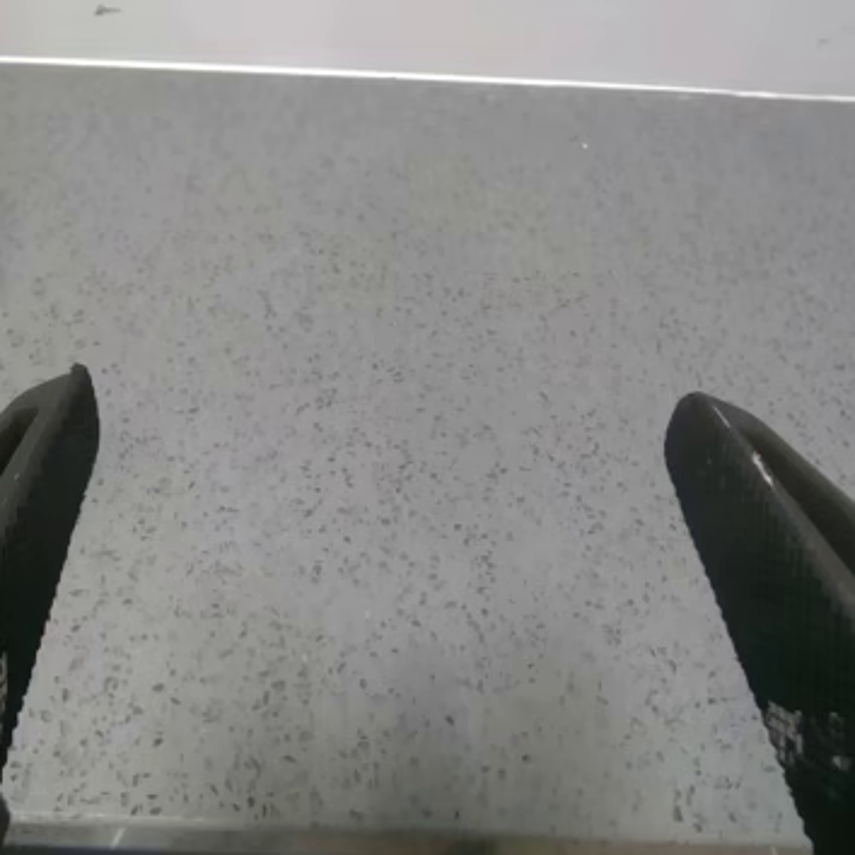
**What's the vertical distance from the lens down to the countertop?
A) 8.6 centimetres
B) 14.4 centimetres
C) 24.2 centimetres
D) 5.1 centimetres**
C

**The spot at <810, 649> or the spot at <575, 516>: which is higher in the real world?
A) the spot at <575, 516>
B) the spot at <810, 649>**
B

